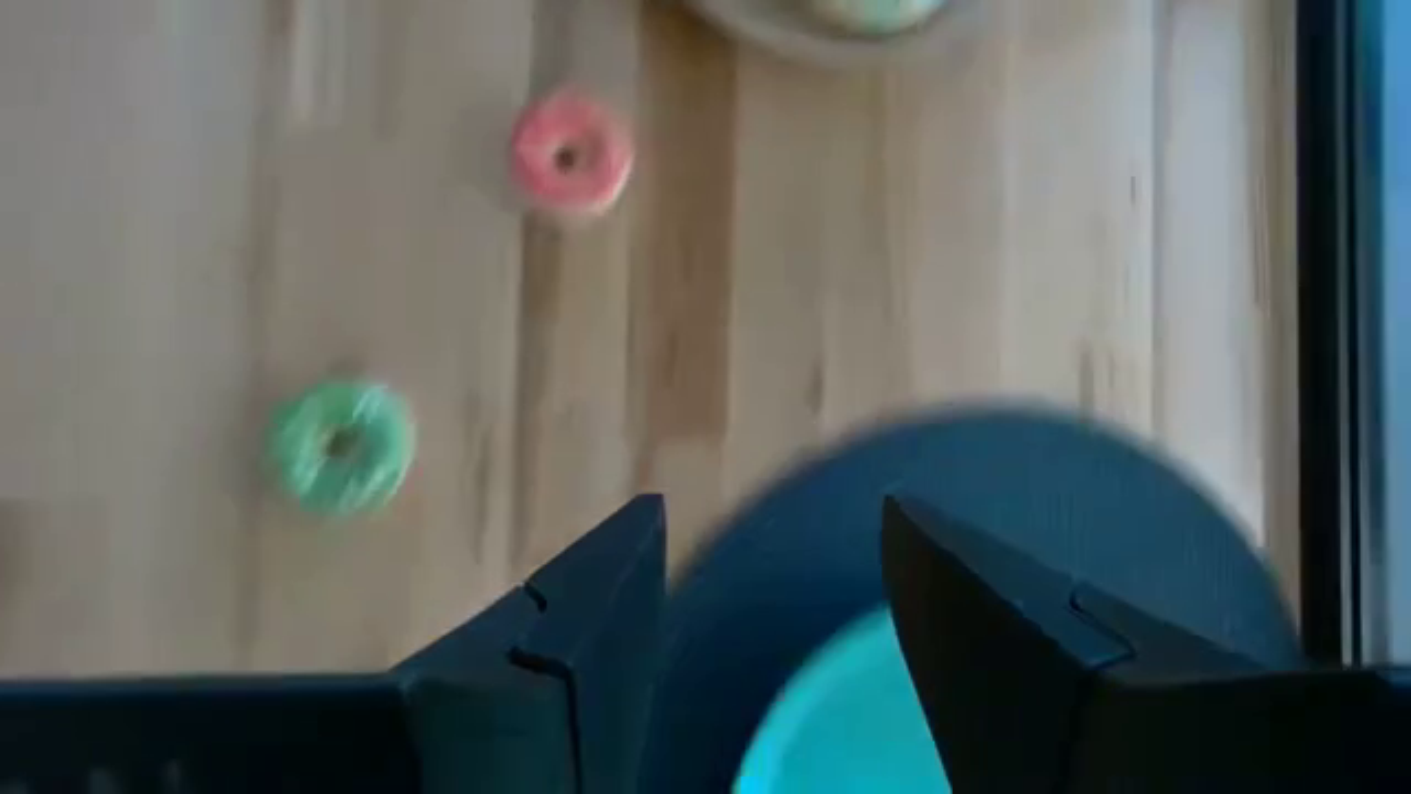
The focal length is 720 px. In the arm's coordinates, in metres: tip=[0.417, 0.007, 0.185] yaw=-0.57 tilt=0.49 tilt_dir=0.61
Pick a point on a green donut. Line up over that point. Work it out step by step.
Green donut: pixel (340, 440)
Going straight down, the gripper lands at: (652, 487)
Error right in the picture ≈ -0.114 m
Error up in the picture ≈ 0.017 m
Picture right, in the arm's axes = (cos(yaw), sin(yaw)) = (cos(-0.57), sin(-0.57)) = (0.842, -0.540)
Picture up, in the arm's axes = (-sin(yaw), cos(yaw)) = (0.540, 0.842)
Move = error right × picture right + error up × picture up = -0.114 × (0.842, -0.540) + 0.017 × (0.540, 0.842) = (-0.087, 0.076) m
Target = tip + move = (0.417, 0.007) + (-0.087, 0.076) = (0.330, 0.083) m
Length of the move = √((-0.087)² + 0.076²) = 0.116 m
Lined up to begin with (within 0.02 m)? 0.116 ≥ 0.02, so no
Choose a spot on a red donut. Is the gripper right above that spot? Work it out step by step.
Red donut: pixel (569, 146)
Going straight down, the gripper lands at: (652, 487)
Error right in the picture ≈ -0.036 m
Error up in the picture ≈ 0.132 m
Picture right, in the arm's axes = (cos(yaw), sin(yaw)) = (cos(-0.57), sin(-0.57)) = (0.842, -0.540)
Picture up, in the arm's axes = (-sin(yaw), cos(yaw)) = (0.540, 0.842)
Move = error right × picture right + error up × picture up = -0.036 × (0.842, -0.540) + 0.132 × (0.540, 0.842) = (0.041, 0.131) m
Target = tip + move = (0.417, 0.007) + (0.041, 0.131) = (0.458, 0.138) m
Length of the move = √(0.041² + 0.131²) = 0.137 m
Lined up (within 0.02 m)? 0.137 ≥ 0.02, so no
